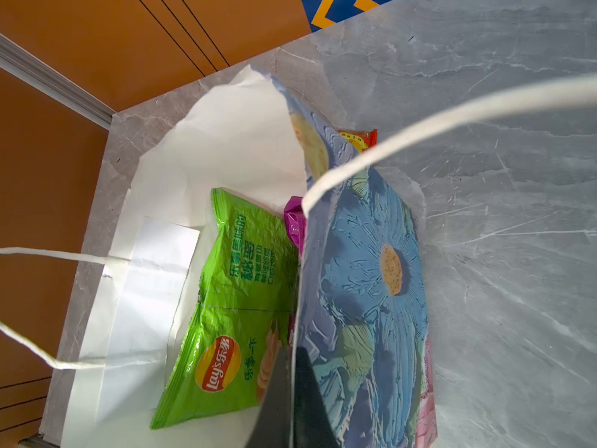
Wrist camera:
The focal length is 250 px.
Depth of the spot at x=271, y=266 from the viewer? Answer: Around 9.2 inches.
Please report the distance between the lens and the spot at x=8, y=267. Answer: Around 19.6 inches.
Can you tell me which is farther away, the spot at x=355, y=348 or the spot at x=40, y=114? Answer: The spot at x=40, y=114.
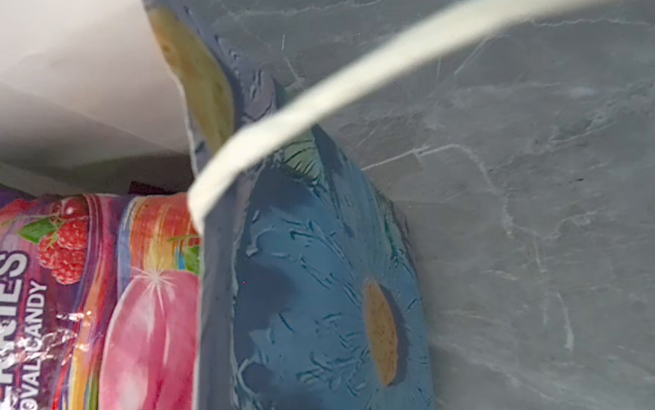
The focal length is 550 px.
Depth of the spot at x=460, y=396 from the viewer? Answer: Around 12.6 inches.
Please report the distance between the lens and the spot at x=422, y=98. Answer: Around 14.6 inches.
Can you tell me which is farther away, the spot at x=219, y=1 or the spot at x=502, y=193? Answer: The spot at x=219, y=1.
